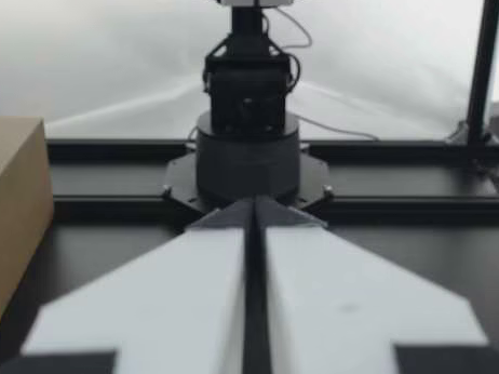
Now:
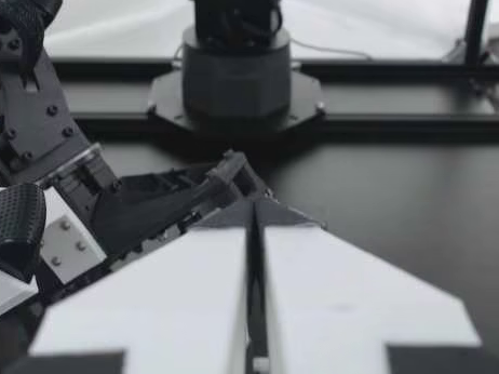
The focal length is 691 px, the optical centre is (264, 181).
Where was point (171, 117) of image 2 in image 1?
[185, 200]
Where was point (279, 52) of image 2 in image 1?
[289, 138]
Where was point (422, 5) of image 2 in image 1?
[426, 89]
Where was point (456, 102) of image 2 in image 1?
[459, 184]
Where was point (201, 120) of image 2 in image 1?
[213, 203]
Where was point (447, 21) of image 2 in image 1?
[450, 101]
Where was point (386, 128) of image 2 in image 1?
[391, 210]
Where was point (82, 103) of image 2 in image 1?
[98, 185]
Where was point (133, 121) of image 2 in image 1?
[148, 204]
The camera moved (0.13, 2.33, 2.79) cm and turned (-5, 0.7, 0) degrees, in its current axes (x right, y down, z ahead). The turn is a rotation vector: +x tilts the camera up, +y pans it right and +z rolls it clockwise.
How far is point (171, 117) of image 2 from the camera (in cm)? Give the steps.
Same point in image 1: (185, 200)
Lens distortion: small
Corrected for the turn = (185, 200) rotated by (5, -0.7, 0) degrees = (176, 140)
Shift in y = 140 - 117 = 23 px
Pixels from centre = 140 - 181 = -41 px
Depth = (focal length * move down - pixels from centre * move ahead) / shift = (691 * 2.33 - (-41) * 2.79) / 23 = (1610.03 - (-114.39)) / 23 = 1724.42 / 23 = 75.0 cm
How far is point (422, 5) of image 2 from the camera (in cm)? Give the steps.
Same point in image 1: (426, 89)
Lens distortion: small
Corrected for the turn = (426, 89) rotated by (5, -0.7, 0) degrees = (420, 27)
Shift in y = 27 - 5 = 22 px
Pixels from centre = 27 - 181 = -154 px
Depth = (focal length * move down - pixels from centre * move ahead) / shift = (691 * 2.33 - (-154) * 2.79) / 22 = (1610.03 - (-429.66)) / 22 = 2039.69 / 22 = 92.7 cm
